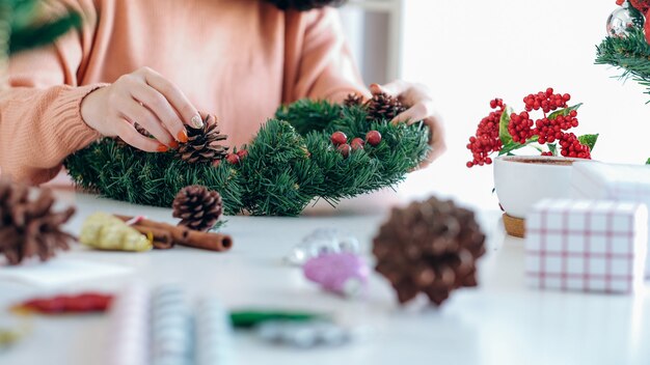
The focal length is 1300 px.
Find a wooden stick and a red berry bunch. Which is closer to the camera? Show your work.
Wooden stick: at (188, 235), depth ≈ 105.7 cm
Red berry bunch: at (530, 129), depth ≈ 122.5 cm
Depths: 105.7 < 122.5
Closer: wooden stick
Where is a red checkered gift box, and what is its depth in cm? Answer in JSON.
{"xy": [587, 246], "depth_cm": 96.8}
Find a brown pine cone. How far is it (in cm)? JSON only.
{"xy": [429, 250], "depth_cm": 88.0}
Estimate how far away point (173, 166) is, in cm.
125.8
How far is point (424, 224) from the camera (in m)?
0.885
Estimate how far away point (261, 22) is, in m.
1.834
